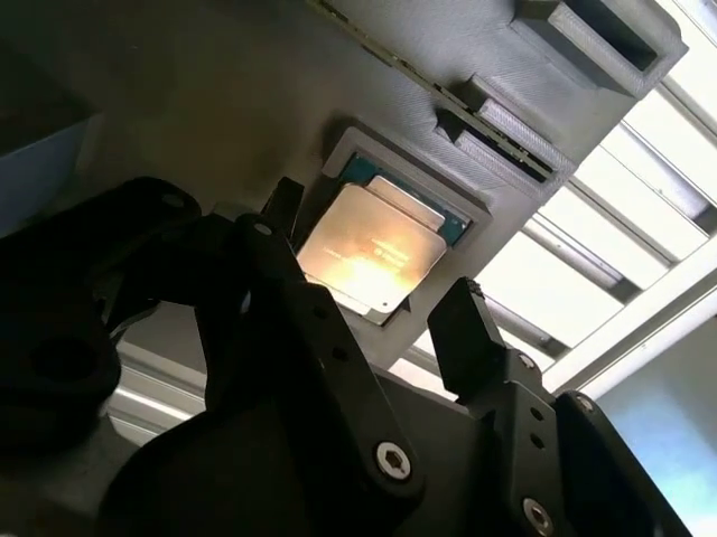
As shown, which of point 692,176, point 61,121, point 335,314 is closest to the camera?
point 335,314

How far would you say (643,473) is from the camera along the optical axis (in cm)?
9.1

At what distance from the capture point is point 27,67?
0.437 feet

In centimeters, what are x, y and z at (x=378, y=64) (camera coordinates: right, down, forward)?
(0.6, -6.2, 13.4)

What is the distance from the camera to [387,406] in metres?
0.07

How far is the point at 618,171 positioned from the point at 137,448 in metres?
0.17

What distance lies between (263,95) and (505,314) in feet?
0.44

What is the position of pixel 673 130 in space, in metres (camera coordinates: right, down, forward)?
(0.110, -0.048, 0.152)

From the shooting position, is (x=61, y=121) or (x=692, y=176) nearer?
(x=61, y=121)

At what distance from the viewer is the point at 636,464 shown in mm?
93

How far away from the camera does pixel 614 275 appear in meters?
0.18

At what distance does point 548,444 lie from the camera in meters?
0.09

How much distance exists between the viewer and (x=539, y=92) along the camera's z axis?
0.14 m

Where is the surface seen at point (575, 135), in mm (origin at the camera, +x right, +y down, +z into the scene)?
(72, -43, 145)

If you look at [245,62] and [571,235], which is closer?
[245,62]

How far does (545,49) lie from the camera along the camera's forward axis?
5.11 inches

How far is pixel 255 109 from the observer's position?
14.0 cm

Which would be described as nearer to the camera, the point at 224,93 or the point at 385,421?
the point at 385,421

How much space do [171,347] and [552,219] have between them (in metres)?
0.17

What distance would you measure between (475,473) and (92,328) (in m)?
0.07

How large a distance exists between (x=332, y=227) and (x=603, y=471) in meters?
0.10

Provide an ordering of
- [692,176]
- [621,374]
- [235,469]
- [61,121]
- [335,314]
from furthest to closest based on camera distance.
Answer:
[621,374]
[692,176]
[61,121]
[335,314]
[235,469]

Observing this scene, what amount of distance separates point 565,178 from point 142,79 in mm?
131
